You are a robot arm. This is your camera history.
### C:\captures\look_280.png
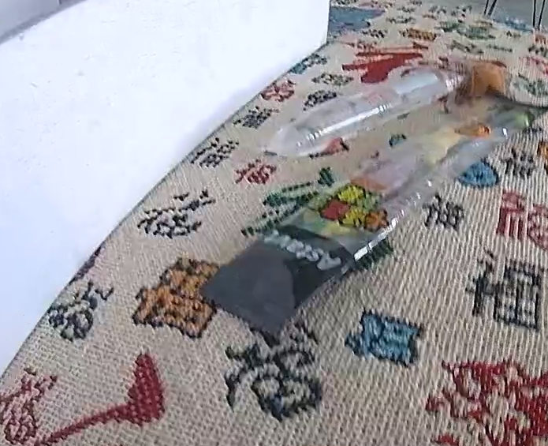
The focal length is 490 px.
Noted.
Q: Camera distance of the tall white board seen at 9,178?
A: Approximately 16.2 cm.
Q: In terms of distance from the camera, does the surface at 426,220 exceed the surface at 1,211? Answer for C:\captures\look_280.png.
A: Yes.
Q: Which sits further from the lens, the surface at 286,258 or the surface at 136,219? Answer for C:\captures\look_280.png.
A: The surface at 136,219.
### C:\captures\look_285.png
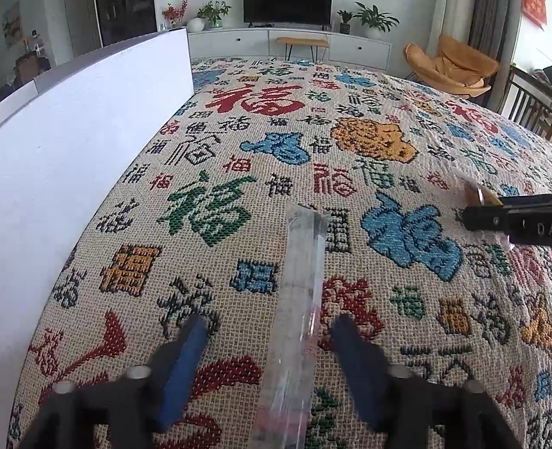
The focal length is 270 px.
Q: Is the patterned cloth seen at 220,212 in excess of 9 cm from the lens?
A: Yes.
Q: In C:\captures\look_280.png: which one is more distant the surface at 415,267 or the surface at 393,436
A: The surface at 415,267.
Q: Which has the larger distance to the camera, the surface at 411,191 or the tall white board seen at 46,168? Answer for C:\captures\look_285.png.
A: The surface at 411,191.
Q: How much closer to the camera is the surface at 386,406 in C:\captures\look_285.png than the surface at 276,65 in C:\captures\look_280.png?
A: 26.9 cm.
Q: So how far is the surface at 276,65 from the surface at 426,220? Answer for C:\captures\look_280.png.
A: Approximately 17.8 cm.
